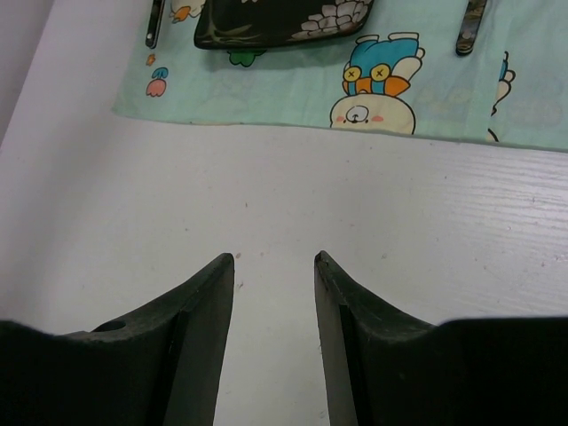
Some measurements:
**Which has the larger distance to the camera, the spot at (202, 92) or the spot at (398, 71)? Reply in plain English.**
Out of the spot at (202, 92) and the spot at (398, 71), the one further from the camera is the spot at (202, 92).

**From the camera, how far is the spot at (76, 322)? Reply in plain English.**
The distance from the camera to the spot at (76, 322) is 39.7 centimetres.

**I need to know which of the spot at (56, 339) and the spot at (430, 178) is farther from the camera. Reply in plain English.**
Of the spot at (56, 339) and the spot at (430, 178), the more distant from the viewpoint is the spot at (430, 178).

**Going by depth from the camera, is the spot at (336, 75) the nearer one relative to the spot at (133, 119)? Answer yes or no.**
Yes.

